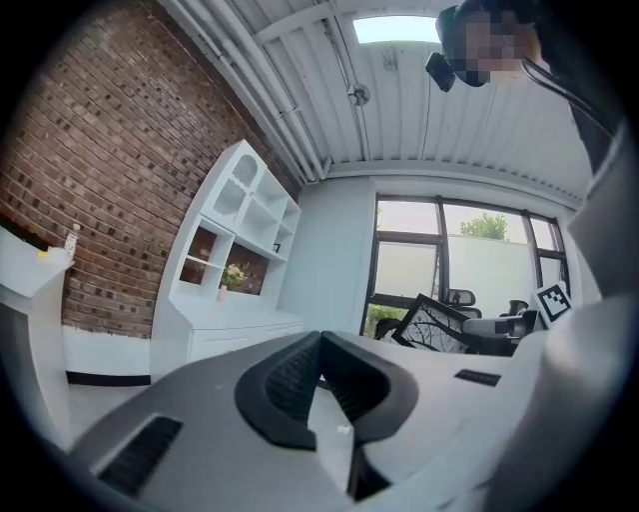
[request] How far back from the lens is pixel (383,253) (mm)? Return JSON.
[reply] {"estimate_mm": 1901}
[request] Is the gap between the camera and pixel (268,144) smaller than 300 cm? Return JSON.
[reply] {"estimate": true}
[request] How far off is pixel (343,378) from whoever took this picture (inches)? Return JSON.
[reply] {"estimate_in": 3.0}
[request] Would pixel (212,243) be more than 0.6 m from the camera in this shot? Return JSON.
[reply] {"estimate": true}
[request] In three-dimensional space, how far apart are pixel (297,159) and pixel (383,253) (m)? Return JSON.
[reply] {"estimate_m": 1.675}
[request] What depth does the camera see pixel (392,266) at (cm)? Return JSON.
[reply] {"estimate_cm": 181.0}
